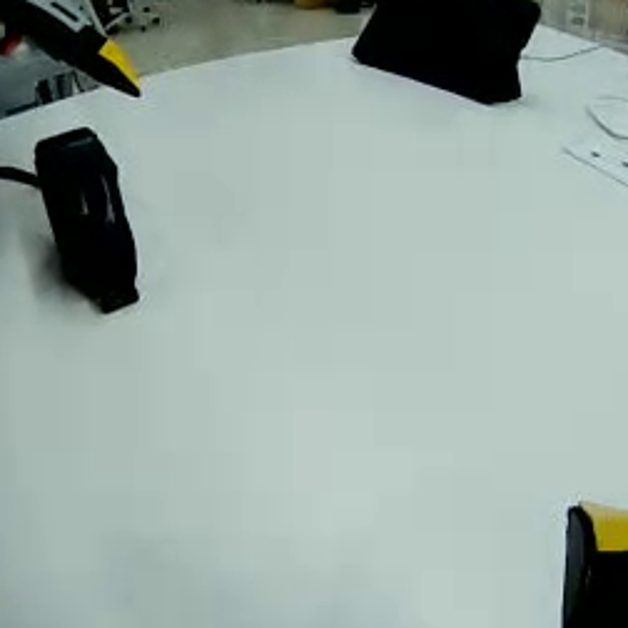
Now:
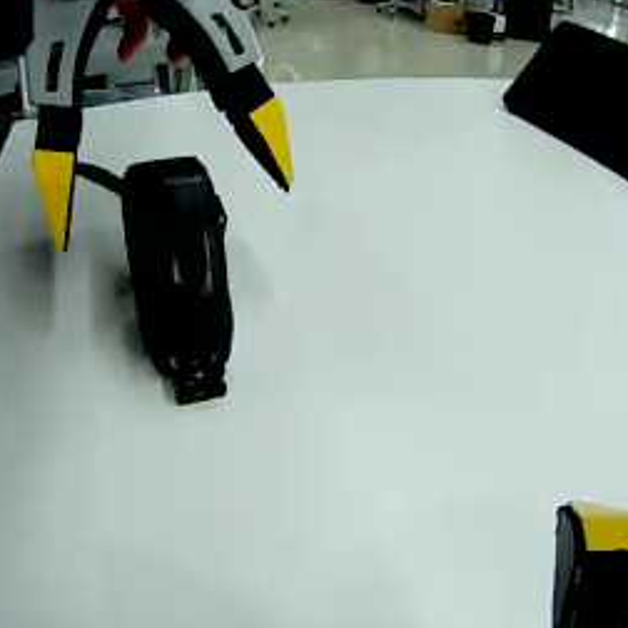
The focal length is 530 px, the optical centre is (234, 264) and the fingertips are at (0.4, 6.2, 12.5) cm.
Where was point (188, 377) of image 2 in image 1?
[108, 296]
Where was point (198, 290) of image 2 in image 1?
[102, 219]
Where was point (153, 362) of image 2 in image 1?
[78, 290]
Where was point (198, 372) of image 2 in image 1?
[115, 288]
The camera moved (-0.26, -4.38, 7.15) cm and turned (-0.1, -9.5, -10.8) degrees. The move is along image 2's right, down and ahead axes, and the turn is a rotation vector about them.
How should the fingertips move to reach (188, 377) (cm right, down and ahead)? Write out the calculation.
Match in image 1: (108, 296)
Lens distortion: small
Corrected for the turn = (108, 296) rotated by (0.1, 9.5, 10.8) degrees = (194, 279)
Shift in y = 279 - 377 = -98 px
Pixels from centre = 279 - 264 = 15 px
Depth = (focal length × move down - pixels from centre × move ahead) / shift = (530 × (-4.38) - 15 × 7.15) / (-98) = (-2321.4 - 107.25) / (-98) = -2428.65 / (-98) = 24.8 cm
Right of the camera = (x - centre x) × depth / focal length = (188 - 234) × 24.8 / 530 = -2.2 cm
Down from the camera = (y - centre y) × depth / focal length = (377 - 264) × 24.8 / 530 = 5.3 cm
Offset = (right, down, depth) - fingertips = (-2.2, 5.3, 24.8) - (0.4, 6.2, 12.5) = (-2.6, -0.9, 12.3) cm
Between the fingers? no
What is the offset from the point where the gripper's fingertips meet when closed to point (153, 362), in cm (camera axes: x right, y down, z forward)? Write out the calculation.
Match in image 1: (78, 290)
Lens distortion: small
Corrected for the turn = (78, 290) rotated by (0.1, 9.5, 10.8) degrees = (167, 268)
Shift in y = 268 - 362 = -94 px
Pixels from centre = 268 - 264 = 4 px
Depth = (focal length × move down - pixels from centre × move ahead) / shift = (530 × (-4.38) - 4 × 7.15) / (-94) = (-2321.4 - 28.6) / (-94) = -2350 / (-94) = 25.0 cm
Right of the camera = (x - centre x) × depth / focal length = (153 - 234) × 25.0 / 530 = -3.8 cm
Down from the camera = (y - centre y) × depth / focal length = (362 - 264) × 25.0 / 530 = 4.6 cm
Offset = (right, down, depth) - fingertips = (-3.8, 4.6, 25.0) - (0.4, 6.2, 12.5) = (-4.2, -1.6, 12.5) cm
Between the fingers? no
